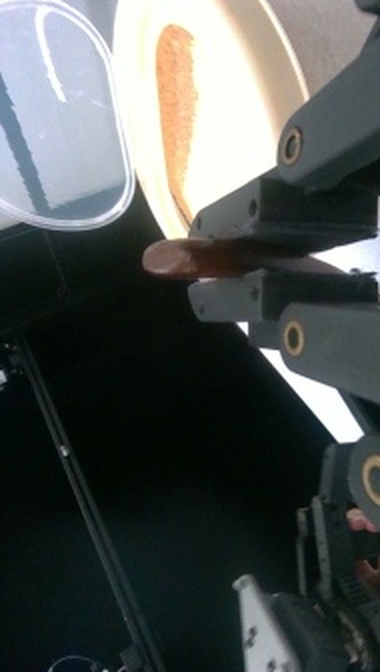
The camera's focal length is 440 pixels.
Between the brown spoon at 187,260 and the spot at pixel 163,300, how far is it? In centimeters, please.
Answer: 151.8
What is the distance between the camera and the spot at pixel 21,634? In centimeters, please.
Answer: 101.9
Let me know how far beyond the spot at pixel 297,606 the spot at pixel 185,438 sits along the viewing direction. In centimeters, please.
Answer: 101.3
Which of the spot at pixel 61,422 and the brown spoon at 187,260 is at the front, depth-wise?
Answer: brown spoon at 187,260
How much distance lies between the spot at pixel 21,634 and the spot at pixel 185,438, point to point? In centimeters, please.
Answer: 58.3
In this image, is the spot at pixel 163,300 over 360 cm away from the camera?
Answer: No.
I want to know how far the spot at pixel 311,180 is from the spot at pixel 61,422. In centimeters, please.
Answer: 133.5
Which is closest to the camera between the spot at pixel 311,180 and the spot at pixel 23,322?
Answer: spot at pixel 311,180
